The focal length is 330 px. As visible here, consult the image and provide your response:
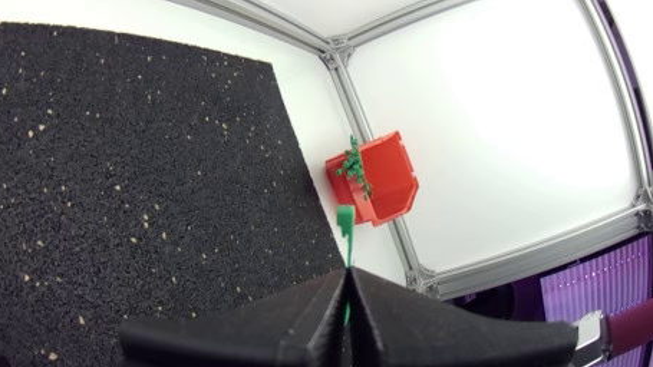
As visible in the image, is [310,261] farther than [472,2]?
No

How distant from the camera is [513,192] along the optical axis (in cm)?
76.4

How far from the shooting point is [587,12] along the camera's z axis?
571 mm

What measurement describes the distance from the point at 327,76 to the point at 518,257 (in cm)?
71.0

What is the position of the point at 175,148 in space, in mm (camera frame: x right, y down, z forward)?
(-148, -35, 295)

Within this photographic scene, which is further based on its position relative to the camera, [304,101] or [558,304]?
[558,304]

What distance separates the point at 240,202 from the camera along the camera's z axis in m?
0.359

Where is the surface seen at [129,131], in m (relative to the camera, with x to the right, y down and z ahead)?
(-0.175, -0.047, 0.249)

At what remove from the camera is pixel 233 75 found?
420 mm

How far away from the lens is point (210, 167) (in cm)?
33.1

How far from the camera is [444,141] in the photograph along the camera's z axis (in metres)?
0.811

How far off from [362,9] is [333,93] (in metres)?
0.233

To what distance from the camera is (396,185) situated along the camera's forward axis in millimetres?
749

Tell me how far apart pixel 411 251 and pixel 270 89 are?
23.40 inches

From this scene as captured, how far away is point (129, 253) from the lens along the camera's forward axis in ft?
0.710

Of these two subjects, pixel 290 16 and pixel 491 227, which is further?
pixel 491 227

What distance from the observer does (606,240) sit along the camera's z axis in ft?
2.116

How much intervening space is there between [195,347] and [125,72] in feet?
1.006

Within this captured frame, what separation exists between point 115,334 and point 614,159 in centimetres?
104.9

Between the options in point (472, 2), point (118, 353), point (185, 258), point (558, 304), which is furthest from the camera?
point (558, 304)

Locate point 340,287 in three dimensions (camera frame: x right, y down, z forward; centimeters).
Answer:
(0.4, 2.9, 8.7)

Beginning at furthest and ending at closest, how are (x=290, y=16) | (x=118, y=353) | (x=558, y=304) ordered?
(x=558, y=304) → (x=290, y=16) → (x=118, y=353)

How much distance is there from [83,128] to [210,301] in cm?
18.7
